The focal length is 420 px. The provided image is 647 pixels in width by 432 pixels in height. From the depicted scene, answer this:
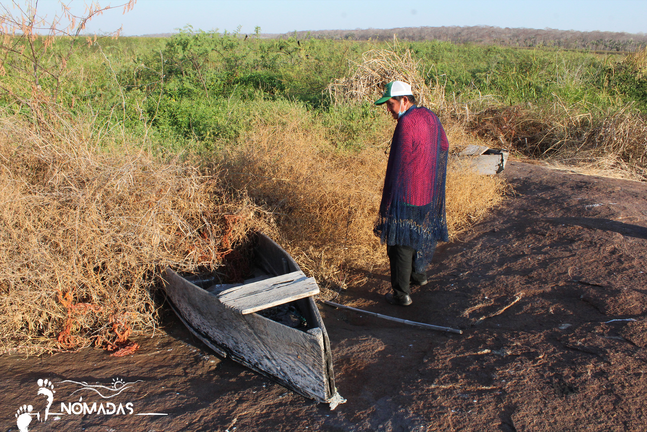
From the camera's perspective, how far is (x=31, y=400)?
2.52m

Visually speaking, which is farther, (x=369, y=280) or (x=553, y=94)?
(x=553, y=94)

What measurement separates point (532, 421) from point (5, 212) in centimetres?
379

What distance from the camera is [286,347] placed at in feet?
8.04

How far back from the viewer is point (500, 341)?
8.82 ft

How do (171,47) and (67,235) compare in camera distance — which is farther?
(171,47)

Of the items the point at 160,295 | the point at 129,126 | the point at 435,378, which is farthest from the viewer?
the point at 129,126

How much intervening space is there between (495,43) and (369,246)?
29386mm

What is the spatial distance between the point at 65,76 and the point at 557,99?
30.7 ft

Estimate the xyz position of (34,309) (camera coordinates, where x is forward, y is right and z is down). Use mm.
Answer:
(3195, -2203, 713)

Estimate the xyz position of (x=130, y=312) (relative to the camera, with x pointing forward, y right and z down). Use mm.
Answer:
(3305, -1517, 756)

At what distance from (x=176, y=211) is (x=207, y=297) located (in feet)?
3.75

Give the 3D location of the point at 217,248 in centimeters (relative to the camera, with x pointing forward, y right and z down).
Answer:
(387, -97, 30)

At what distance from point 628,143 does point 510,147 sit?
189 centimetres

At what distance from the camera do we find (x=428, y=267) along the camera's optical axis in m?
4.16

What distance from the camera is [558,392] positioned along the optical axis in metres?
2.16

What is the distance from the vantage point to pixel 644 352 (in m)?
2.33

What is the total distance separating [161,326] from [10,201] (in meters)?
1.52

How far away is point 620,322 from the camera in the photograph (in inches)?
104

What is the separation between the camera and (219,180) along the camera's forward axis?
4.55 meters

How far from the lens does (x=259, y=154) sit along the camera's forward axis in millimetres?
5125

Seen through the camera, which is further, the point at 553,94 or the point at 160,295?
the point at 553,94

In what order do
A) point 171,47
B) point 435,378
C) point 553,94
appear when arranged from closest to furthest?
point 435,378
point 553,94
point 171,47
